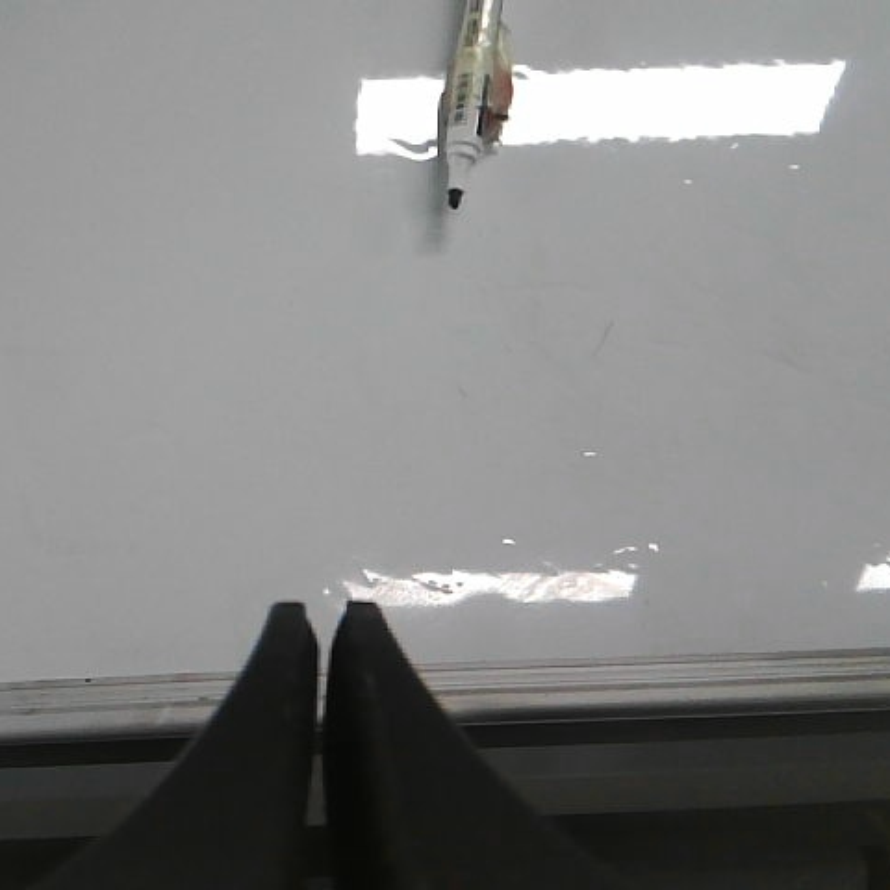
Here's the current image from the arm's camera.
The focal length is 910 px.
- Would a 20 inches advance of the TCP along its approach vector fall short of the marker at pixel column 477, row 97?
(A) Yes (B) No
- (B)
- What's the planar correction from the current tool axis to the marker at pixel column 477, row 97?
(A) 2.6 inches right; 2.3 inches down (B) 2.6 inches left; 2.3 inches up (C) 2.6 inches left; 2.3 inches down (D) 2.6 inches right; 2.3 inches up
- (D)
